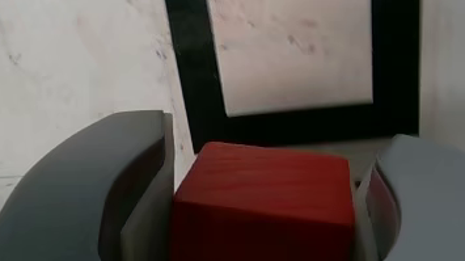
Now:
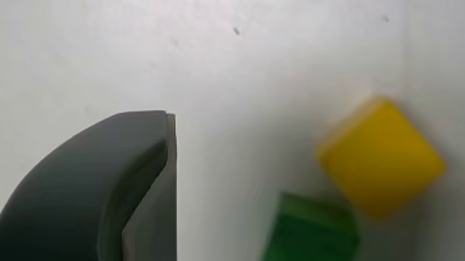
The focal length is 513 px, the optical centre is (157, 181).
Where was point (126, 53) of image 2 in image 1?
out of view
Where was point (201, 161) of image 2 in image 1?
out of view
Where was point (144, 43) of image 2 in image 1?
out of view
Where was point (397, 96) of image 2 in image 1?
out of view
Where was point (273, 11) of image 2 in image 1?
out of view
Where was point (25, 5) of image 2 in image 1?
out of view
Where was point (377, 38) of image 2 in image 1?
out of view
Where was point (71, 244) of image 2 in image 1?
on the gripper
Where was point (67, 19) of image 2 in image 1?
out of view
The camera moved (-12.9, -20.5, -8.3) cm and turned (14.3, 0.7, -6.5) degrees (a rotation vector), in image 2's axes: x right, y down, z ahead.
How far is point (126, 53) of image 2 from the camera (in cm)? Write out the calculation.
Same point in image 1: out of view, so can't triangulate
Depth ≈ 27.8 cm
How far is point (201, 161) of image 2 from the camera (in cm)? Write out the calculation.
Same point in image 1: out of view, so can't triangulate
Depth ≈ 28.2 cm
